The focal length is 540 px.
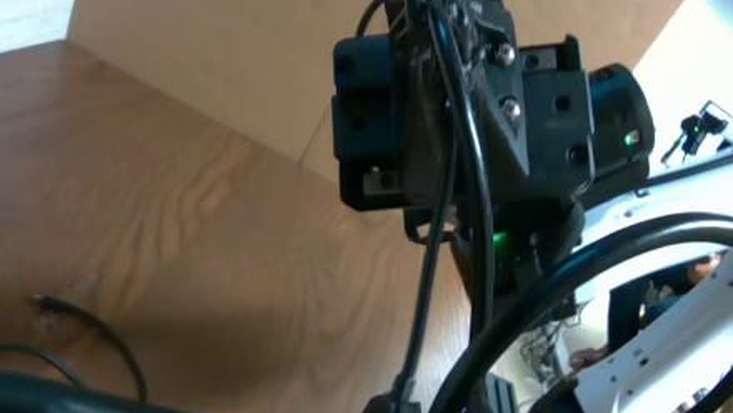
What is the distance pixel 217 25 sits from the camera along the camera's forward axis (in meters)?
0.892

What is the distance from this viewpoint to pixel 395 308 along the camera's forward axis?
2.463 feet

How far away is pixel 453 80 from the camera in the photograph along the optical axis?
139 millimetres

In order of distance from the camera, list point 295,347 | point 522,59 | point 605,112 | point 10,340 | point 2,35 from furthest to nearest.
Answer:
point 2,35, point 295,347, point 10,340, point 605,112, point 522,59

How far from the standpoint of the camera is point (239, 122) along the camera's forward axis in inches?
37.59

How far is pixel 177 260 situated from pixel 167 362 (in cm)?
14.6

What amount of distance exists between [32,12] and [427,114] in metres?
0.862

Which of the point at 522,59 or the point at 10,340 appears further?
the point at 10,340

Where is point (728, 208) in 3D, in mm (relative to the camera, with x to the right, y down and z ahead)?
(218, 1, 302)

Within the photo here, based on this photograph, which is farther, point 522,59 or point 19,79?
point 19,79

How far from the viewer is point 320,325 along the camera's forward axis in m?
0.644

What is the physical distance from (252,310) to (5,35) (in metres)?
0.533

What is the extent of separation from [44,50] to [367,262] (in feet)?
1.881

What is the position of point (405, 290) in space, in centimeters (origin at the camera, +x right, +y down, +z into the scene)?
(6.0, 12.6, 80.1)

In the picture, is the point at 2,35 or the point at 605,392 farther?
the point at 2,35

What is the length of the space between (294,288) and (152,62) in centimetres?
48.8

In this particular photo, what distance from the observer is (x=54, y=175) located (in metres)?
0.647

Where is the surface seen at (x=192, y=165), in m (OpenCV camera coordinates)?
(-0.243, -0.057, 0.806)

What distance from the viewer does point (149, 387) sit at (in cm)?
47.1

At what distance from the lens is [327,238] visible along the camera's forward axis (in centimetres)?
81.7

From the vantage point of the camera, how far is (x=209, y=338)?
1.798ft

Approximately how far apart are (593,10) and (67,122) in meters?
0.759

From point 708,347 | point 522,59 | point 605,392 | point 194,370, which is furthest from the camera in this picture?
point 194,370
